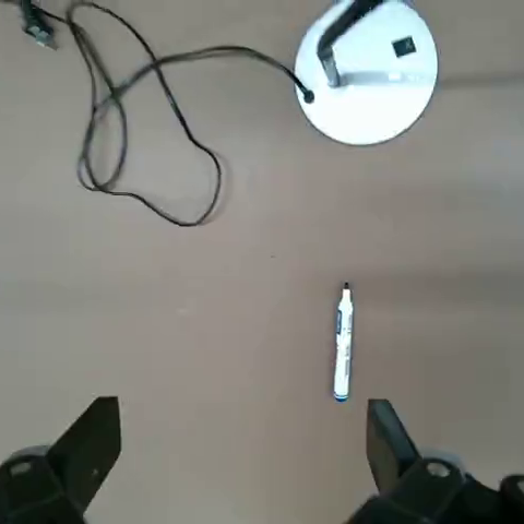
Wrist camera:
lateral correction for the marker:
right
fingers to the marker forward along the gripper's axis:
31 cm
